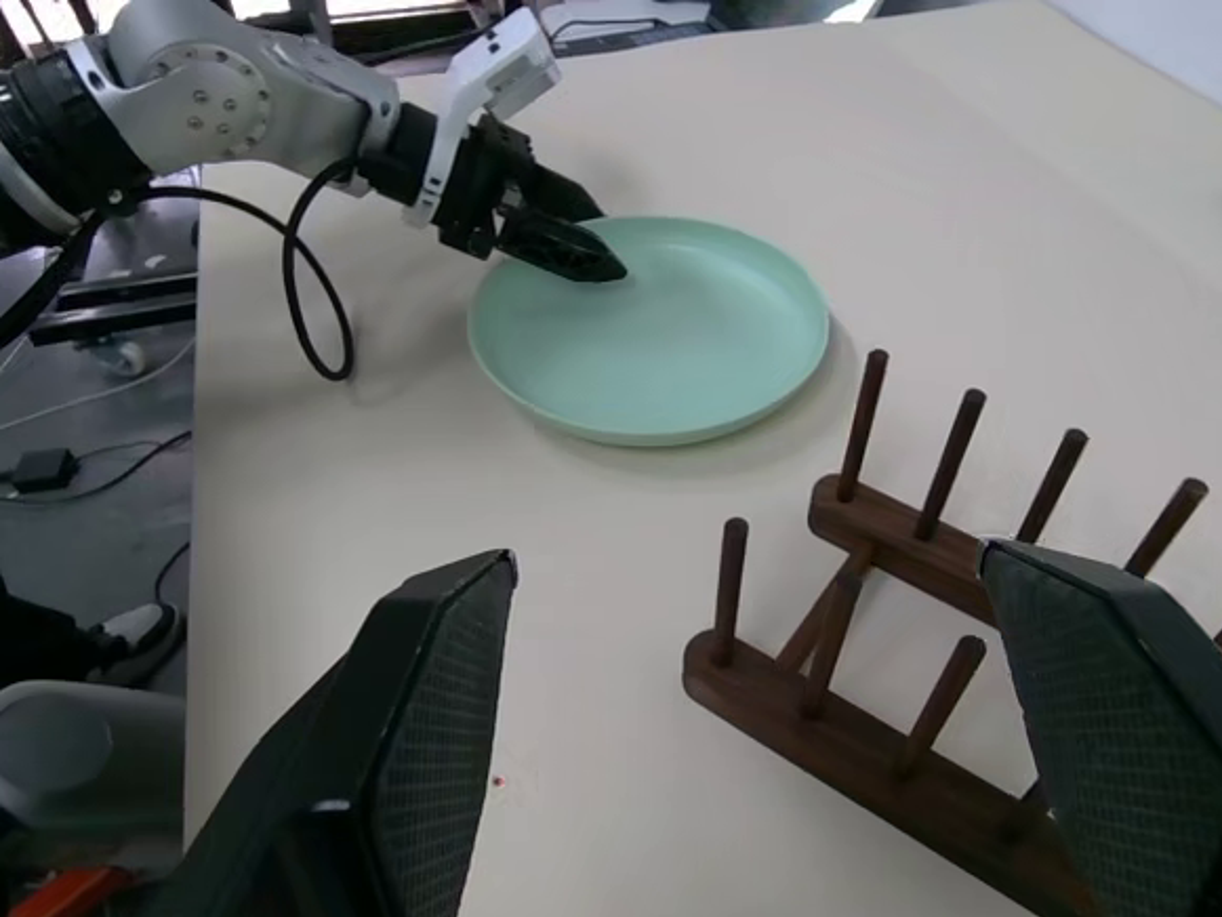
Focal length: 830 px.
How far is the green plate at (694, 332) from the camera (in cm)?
43.0
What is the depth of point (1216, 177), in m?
0.568
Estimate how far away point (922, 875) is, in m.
0.270
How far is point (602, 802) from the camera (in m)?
0.287
